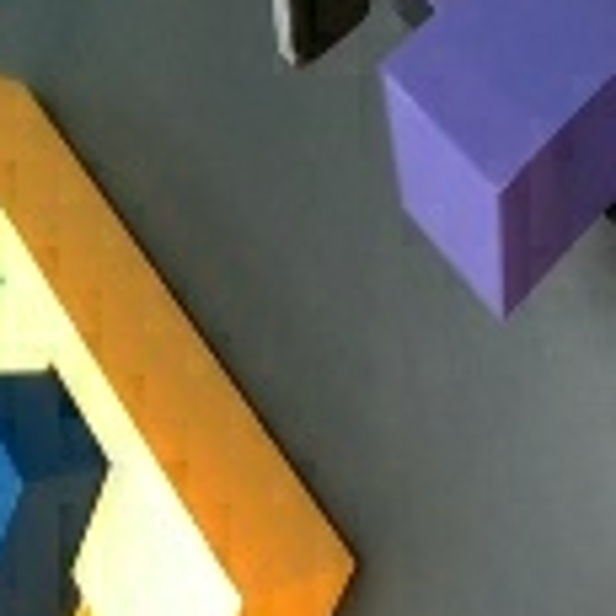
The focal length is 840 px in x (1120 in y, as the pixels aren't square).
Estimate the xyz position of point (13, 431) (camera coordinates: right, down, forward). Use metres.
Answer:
(-0.084, 0.027, 0.257)

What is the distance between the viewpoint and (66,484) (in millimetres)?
256

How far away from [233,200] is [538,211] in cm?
17.7

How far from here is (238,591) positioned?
22.8 centimetres

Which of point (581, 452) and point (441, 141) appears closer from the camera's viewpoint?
point (441, 141)

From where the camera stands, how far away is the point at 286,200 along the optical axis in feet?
0.958

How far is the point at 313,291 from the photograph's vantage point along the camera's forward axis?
283 millimetres

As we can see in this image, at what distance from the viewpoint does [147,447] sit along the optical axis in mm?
253

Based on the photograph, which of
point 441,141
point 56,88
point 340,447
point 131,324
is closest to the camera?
point 441,141

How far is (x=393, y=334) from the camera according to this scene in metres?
0.261

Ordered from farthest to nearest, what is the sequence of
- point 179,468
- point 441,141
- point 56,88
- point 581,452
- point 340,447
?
point 56,88 → point 340,447 → point 179,468 → point 581,452 → point 441,141

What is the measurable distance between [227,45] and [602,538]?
186mm

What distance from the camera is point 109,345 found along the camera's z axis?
0.915ft

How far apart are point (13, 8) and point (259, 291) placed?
183mm

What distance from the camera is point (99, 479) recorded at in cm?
26.4

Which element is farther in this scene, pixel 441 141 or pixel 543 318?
pixel 543 318

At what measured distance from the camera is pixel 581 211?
0.512ft

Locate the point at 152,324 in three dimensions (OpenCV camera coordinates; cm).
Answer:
(-5.3, 0.4, 30.2)

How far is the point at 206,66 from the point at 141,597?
0.482 ft

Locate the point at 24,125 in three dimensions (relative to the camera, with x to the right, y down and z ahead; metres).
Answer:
(-0.113, -0.055, 0.358)

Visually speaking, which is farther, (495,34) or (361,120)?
(361,120)

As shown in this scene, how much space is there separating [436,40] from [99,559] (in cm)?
17.3

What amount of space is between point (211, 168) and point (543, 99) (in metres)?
0.192
